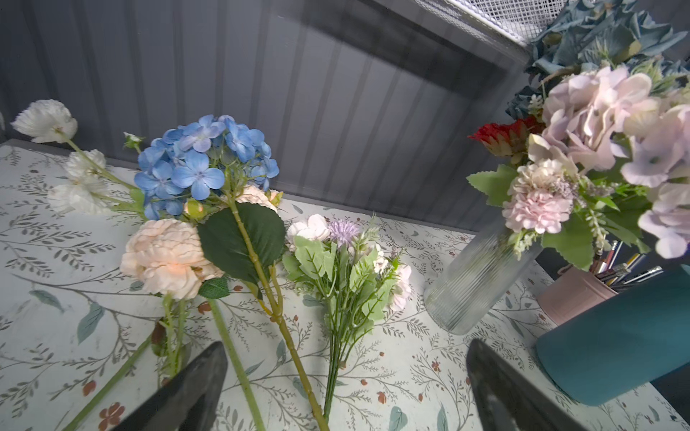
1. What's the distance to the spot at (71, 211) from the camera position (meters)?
Depth: 0.314 meters.
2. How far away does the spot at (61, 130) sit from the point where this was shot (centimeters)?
It's 33.2 centimeters away.
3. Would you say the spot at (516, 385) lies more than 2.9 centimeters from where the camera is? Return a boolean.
True
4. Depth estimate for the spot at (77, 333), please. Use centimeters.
About 22.7 centimeters.
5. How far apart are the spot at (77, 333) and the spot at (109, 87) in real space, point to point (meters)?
About 0.340 meters, straight-line.
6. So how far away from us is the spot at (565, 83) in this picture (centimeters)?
That's 19.7 centimeters.
